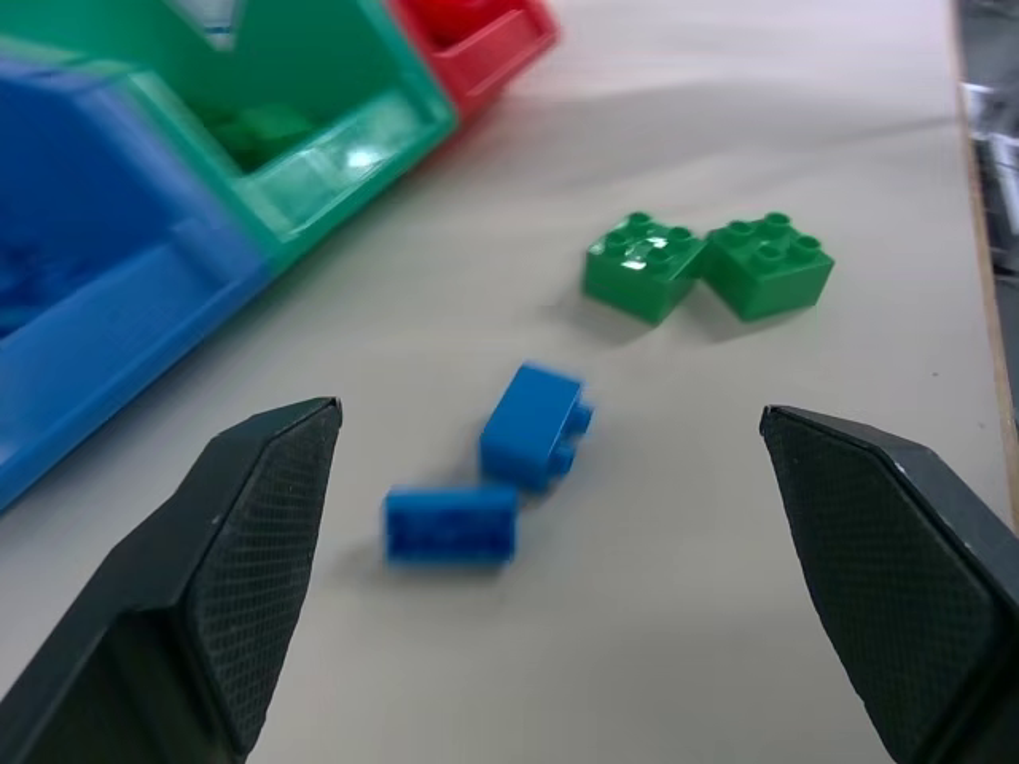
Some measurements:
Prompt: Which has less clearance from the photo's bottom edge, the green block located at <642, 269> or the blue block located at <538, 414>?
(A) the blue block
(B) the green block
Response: A

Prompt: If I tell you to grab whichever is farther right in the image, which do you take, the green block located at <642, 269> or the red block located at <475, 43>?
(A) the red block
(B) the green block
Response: B

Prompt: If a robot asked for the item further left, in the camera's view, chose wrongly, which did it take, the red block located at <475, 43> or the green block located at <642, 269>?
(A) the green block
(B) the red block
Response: A

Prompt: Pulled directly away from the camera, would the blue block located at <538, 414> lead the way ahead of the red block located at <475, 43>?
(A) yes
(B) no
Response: B

